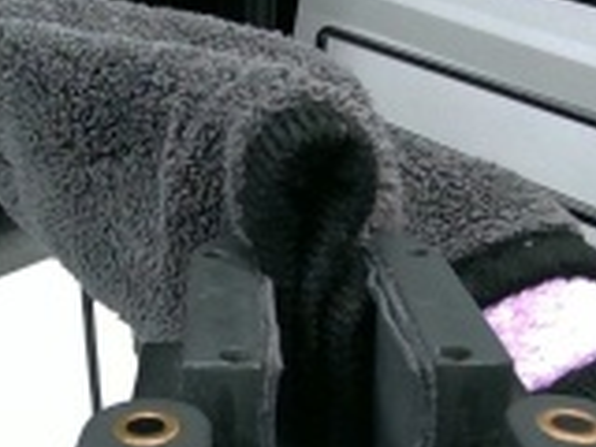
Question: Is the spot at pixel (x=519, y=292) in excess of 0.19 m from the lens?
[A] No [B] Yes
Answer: [A]

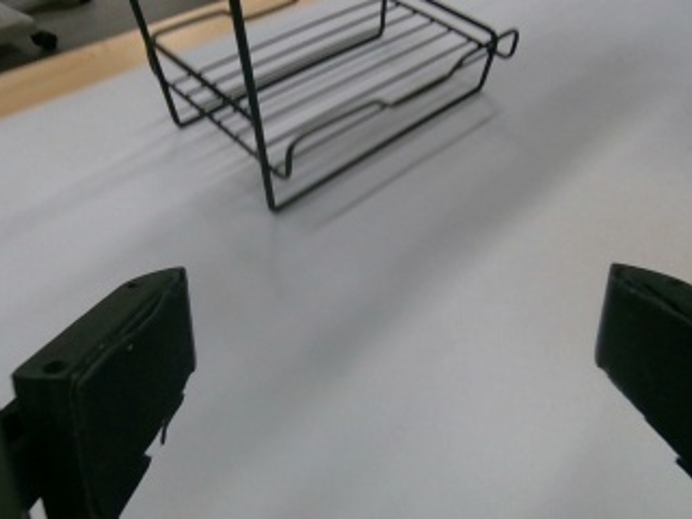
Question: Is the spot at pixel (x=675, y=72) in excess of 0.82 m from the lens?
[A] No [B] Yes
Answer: [A]

